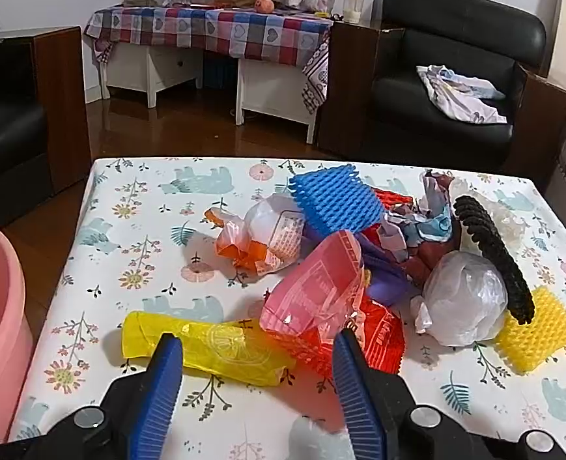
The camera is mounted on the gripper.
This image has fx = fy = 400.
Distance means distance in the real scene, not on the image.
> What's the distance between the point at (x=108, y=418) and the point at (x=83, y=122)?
130.5 centimetres
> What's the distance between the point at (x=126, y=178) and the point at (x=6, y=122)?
86.5 centimetres
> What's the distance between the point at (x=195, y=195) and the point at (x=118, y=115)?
174.8 centimetres
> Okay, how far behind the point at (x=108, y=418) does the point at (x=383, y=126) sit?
134.8 centimetres
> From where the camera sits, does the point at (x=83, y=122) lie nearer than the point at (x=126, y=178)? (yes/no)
No
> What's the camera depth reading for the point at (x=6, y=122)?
90.2 centimetres
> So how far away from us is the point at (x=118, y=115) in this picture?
184.1 centimetres
